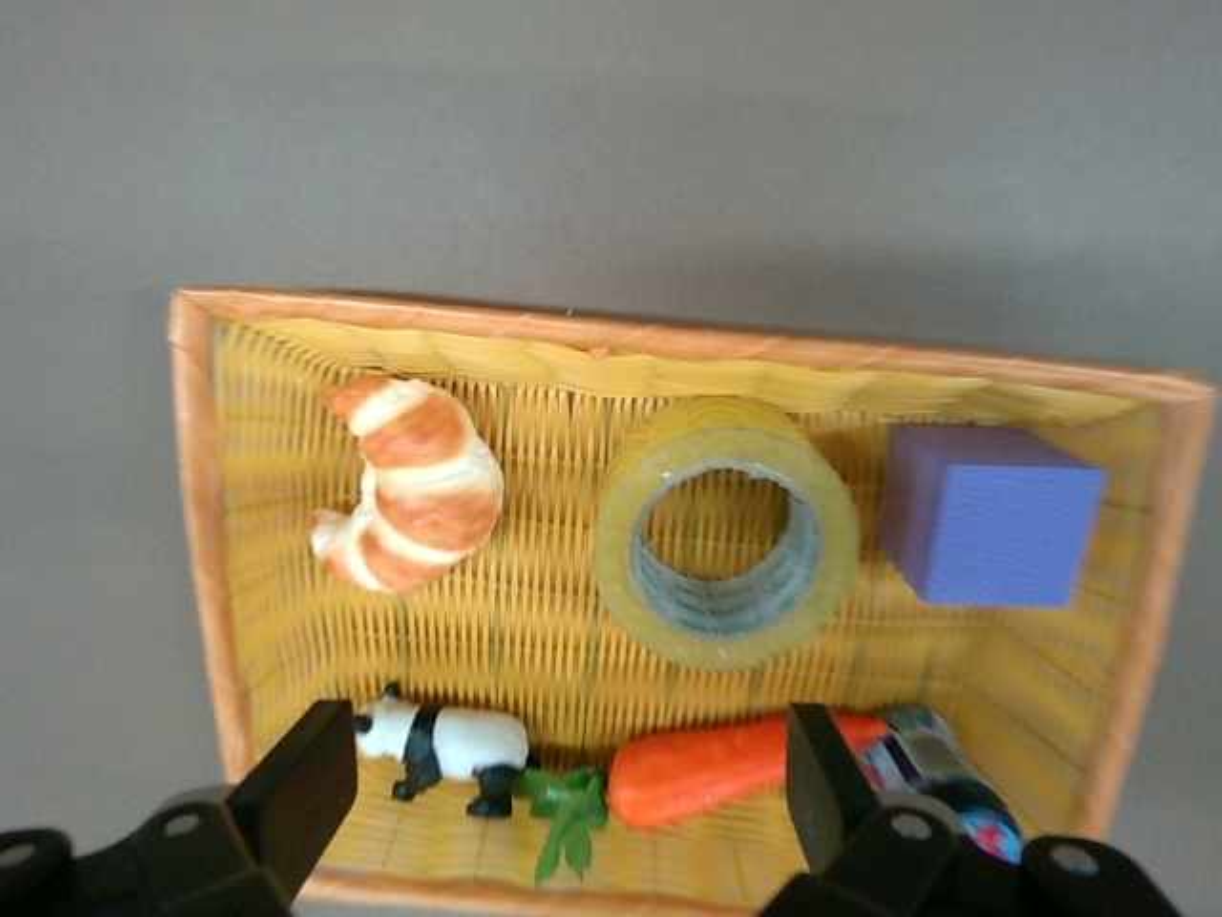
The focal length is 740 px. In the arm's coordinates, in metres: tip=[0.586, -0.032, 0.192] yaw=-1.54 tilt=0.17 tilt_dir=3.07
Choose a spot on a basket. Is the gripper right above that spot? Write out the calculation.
Basket: at (1041, 692)
Spot straight below the gripper: (597, 529)
Offset right in the picture ~ 0.206 m
Offset up in the picture ~ -0.092 m
Picture right, in the arm's axes = (cos(yaw), sin(yaw)) = (cos(-1.54), sin(-1.54)) = (0.031, -1.000)
Picture up, in the arm's axes = (-sin(yaw), cos(yaw)) = (1.000, 0.031)
Move = offset right * picture right + offset up * picture up = 0.206 * (0.031, -1.000) + (-0.092) * (1.000, 0.031) = (-0.086, -0.209) m
Goal = tip + move = (0.586, -0.032) + (-0.086, -0.209) = (0.500, -0.241) m
Distance to move = sqrt((-0.086)**2 + (-0.209)**2) = 0.226 m
Lined up (within 0.02 m)? 0.226 >= 0.02, so no
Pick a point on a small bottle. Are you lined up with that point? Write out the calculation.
Small bottle: at (919, 759)
Spot straight below the gripper: (597, 529)
Offset right in the picture ~ 0.146 m
Offset up in the picture ~ -0.120 m
Picture right, in the arm's axes = (cos(yaw), sin(yaw)) = (cos(-1.54), sin(-1.54)) = (0.031, -1.000)
Picture up, in the arm's axes = (-sin(yaw), cos(yaw)) = (1.000, 0.031)
Move = offset right * picture right + offset up * picture up = 0.146 * (0.031, -1.000) + (-0.120) * (1.000, 0.031) = (-0.115, -0.150) m
Goal = tip + move = (0.586, -0.032) + (-0.115, -0.150) = (0.471, -0.182) m
Distance to move = sqrt((-0.115)**2 + (-0.150)**2) = 0.189 m
Lined up (within 0.02 m)? 0.189 >= 0.02, so no
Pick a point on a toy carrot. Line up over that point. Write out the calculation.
Toy carrot: at (669, 778)
Spot straight below the gripper: (597, 529)
Offset right in the picture ~ 0.031 m
Offset up in the picture ~ -0.141 m
Picture right, in the arm's axes = (cos(yaw), sin(yaw)) = (cos(-1.54), sin(-1.54)) = (0.031, -1.000)
Picture up, in the arm's axes = (-sin(yaw), cos(yaw)) = (1.000, 0.031)
Move = offset right * picture right + offset up * picture up = 0.031 * (0.031, -1.000) + (-0.141) * (1.000, 0.031) = (-0.140, -0.035) m
Goal = tip + move = (0.586, -0.032) + (-0.140, -0.035) = (0.446, -0.067) m
Distance to move = sqrt((-0.140)**2 + (-0.035)**2) = 0.144 m
Lined up to begin with (within 0.02 m)? 0.144 >= 0.02, so no
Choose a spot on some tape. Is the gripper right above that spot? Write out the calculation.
Tape: at (736, 621)
Spot straight below the gripper: (597, 529)
Offset right in the picture ~ 0.060 m
Offset up in the picture ~ -0.051 m
Picture right, in the arm's axes = (cos(yaw), sin(yaw)) = (cos(-1.54), sin(-1.54)) = (0.031, -1.000)
Picture up, in the arm's axes = (-sin(yaw), cos(yaw)) = (1.000, 0.031)
Move = offset right * picture right + offset up * picture up = 0.060 * (0.031, -1.000) + (-0.051) * (1.000, 0.031) = (-0.049, -0.062) m
Goal = tip + move = (0.586, -0.032) + (-0.049, -0.062) = (0.537, -0.094) m
Distance to move = sqrt((-0.049)**2 + (-0.062)**2) = 0.079 m
Lined up (within 0.02 m)? 0.079 >= 0.02, so no
